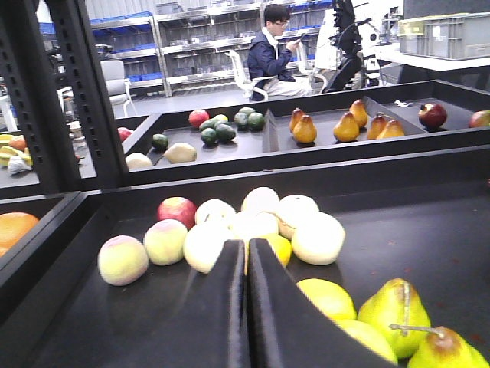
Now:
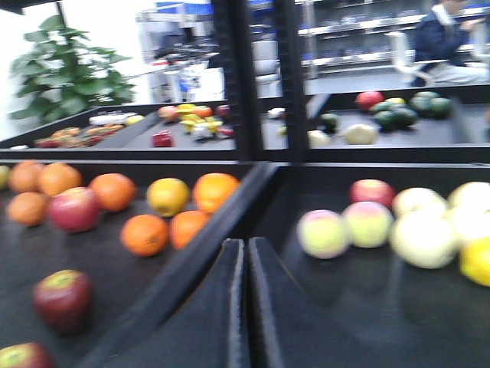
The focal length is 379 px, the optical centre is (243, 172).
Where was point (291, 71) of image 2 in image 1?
[86, 98]
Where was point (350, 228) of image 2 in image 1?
[147, 250]
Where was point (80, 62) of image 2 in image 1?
out of view
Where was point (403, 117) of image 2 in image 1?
[224, 132]
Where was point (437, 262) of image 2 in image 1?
hidden
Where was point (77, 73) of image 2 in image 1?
out of view
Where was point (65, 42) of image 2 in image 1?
out of view
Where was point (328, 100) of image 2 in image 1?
[157, 120]
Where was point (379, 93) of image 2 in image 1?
[205, 111]
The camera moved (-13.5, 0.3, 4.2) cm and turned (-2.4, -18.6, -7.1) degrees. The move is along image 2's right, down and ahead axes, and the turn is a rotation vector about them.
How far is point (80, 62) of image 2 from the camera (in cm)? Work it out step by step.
Match in image 1: out of view, so can't triangulate
Depth by eye ~ 279.4 cm
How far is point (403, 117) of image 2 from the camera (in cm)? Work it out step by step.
Match in image 1: (224, 132)
Lens distortion: small
Without the rotation = (224, 132) rotated by (2.4, 18.6, 7.1) degrees = (356, 120)
Disparity in x = 356 - 403 = -47 px
Pixels from centre = 356 - 243 = 113 px
Depth = (focal length * move right - pixels from centre * move ahead) / disparity = (379 * (-13.5) - 113 * 4.2) / (-47) = (-5116.5 - 474.6) / (-47) = -5591.1 / (-47) = 119.0 cm
